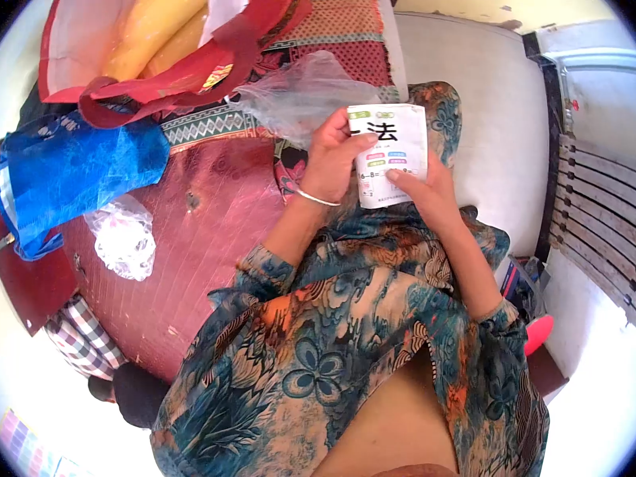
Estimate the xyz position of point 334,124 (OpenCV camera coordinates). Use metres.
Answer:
(0.019, -0.134, 0.263)

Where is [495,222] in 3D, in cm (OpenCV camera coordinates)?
(83.1, -8.0, 92.5)

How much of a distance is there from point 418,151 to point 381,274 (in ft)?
0.497

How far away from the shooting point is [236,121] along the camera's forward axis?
0.404 meters

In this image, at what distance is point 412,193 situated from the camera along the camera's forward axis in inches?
11.06

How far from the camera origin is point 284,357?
162 millimetres

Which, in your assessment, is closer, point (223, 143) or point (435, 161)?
point (435, 161)

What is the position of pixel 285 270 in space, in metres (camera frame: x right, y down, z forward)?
(-0.042, 0.041, 0.315)

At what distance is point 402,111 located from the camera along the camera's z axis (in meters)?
0.226

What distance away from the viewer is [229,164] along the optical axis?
1.440 ft

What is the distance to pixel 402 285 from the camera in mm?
235

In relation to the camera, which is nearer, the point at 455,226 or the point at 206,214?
the point at 455,226

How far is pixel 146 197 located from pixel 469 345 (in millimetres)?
672

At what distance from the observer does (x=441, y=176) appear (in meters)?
0.256

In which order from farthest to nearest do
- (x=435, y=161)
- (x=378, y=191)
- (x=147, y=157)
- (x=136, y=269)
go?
(x=136, y=269) → (x=147, y=157) → (x=378, y=191) → (x=435, y=161)

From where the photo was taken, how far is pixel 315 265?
31.7cm

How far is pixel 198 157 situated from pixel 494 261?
716 millimetres

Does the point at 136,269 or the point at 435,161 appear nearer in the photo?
the point at 435,161

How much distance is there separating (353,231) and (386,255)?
0.069 meters

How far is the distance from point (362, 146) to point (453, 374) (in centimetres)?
25.2

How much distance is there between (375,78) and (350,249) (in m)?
0.306

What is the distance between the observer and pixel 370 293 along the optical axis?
224 millimetres

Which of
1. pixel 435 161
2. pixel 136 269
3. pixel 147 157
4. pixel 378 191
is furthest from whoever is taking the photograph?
pixel 136 269
